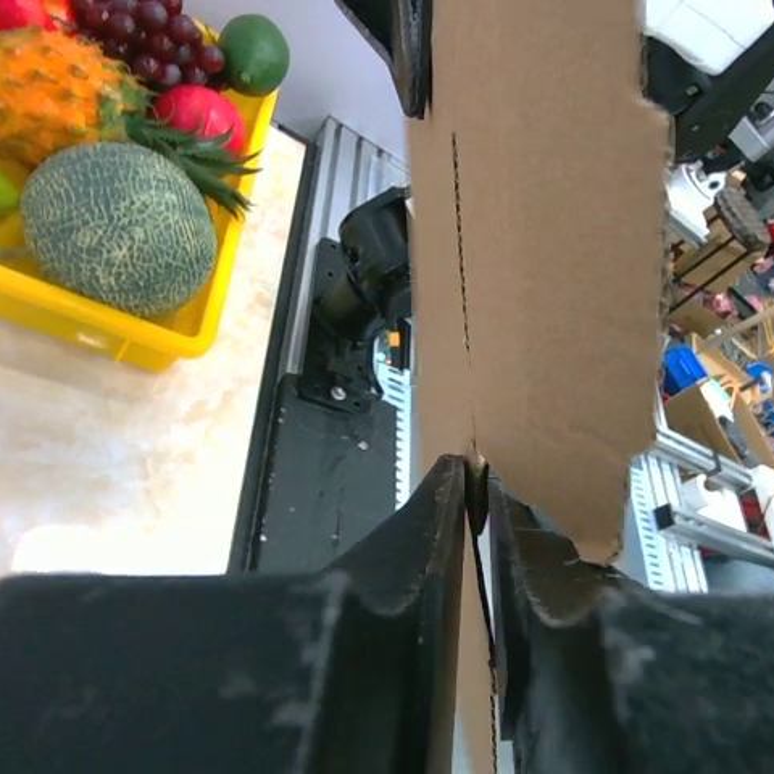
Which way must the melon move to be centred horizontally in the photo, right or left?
right
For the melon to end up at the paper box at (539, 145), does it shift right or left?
right
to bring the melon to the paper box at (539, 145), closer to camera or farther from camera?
closer
